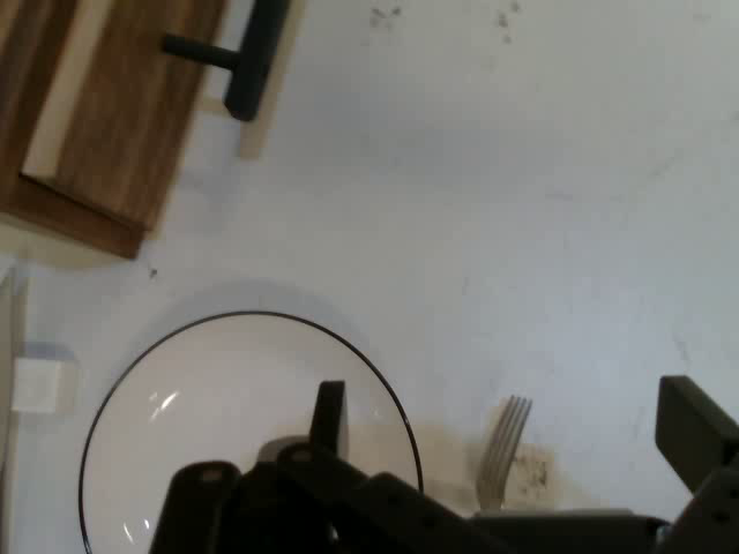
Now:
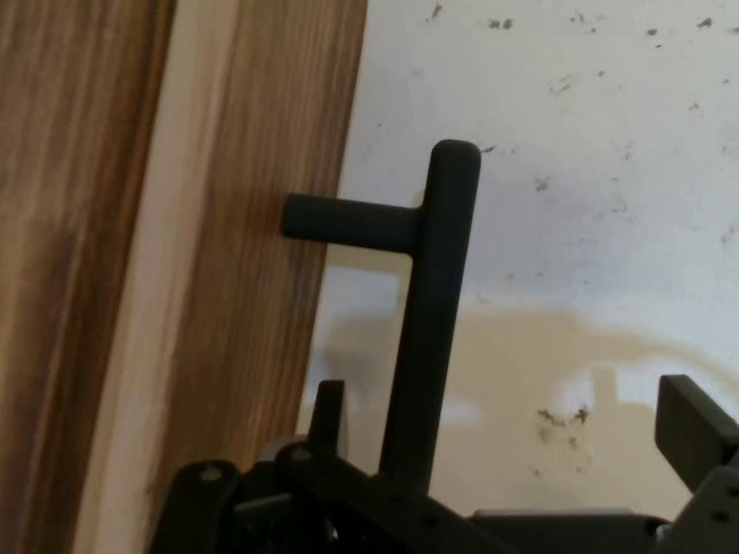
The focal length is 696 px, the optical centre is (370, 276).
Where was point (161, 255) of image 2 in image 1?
out of view
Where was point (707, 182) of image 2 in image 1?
out of view
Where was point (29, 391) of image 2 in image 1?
out of view
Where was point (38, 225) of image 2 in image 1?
out of view
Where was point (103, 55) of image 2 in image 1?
out of view
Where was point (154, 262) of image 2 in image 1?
out of view
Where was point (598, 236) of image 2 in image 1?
out of view
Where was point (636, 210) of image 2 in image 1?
out of view
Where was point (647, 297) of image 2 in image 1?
out of view
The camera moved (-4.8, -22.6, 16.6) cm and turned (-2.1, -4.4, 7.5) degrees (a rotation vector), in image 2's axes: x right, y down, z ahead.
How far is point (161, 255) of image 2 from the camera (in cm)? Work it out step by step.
Match in image 1: out of view, so can't triangulate
Depth ≈ 15.4 cm
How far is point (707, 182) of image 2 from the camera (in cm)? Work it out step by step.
Match in image 1: out of view, so can't triangulate
Depth ≈ 24.6 cm
